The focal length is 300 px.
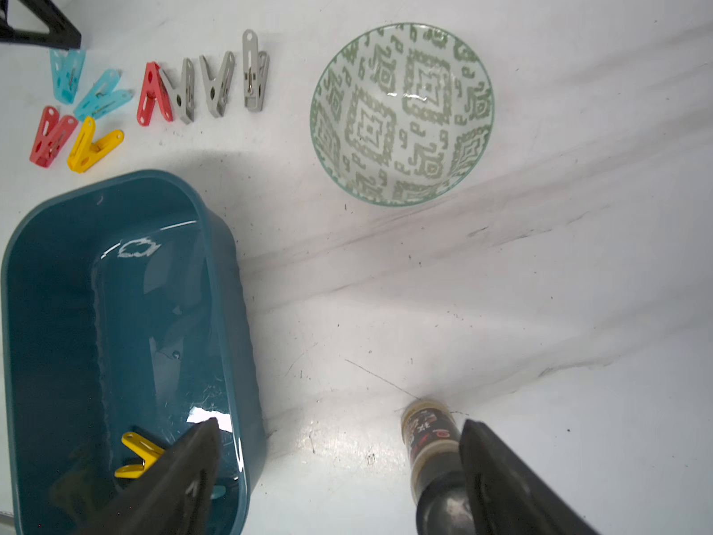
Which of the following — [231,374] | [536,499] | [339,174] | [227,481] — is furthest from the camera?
[227,481]

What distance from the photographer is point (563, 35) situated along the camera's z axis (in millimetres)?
255

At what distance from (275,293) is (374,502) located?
169mm

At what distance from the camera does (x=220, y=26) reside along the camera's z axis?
0.285m

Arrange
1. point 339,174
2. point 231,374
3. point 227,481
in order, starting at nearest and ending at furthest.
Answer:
point 231,374, point 339,174, point 227,481

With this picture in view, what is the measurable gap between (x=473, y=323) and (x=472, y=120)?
13.7cm

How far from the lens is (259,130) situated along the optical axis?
0.883ft

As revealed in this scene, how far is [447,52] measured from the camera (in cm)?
20.6

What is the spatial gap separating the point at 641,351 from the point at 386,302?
18.3cm

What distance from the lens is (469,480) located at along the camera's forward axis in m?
0.095

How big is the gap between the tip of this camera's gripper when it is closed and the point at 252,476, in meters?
0.133

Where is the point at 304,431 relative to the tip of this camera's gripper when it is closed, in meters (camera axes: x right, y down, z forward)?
(-0.038, 0.071, 0.142)

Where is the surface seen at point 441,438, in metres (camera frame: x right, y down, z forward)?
(0.047, 0.089, 0.171)

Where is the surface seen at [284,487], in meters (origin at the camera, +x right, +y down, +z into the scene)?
(-0.057, 0.162, 0.234)

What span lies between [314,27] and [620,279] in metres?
0.321

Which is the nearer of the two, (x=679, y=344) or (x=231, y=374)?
(x=231, y=374)

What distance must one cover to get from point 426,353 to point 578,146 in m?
0.192

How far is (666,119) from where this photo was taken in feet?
0.793

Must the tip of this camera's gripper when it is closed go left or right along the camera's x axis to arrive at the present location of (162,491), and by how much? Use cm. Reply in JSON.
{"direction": "left", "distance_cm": 3.7}

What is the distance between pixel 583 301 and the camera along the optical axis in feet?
0.762

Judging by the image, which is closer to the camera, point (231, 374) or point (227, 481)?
point (231, 374)

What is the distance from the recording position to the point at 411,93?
238mm

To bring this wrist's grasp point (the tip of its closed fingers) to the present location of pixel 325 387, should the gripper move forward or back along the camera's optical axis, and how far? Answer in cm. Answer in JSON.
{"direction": "forward", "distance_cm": 14.5}

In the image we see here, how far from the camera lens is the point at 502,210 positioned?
0.244m

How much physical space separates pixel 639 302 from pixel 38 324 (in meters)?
0.441

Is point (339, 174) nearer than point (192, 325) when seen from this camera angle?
Yes

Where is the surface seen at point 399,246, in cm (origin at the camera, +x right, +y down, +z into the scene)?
(3.5, -1.6, 24.7)
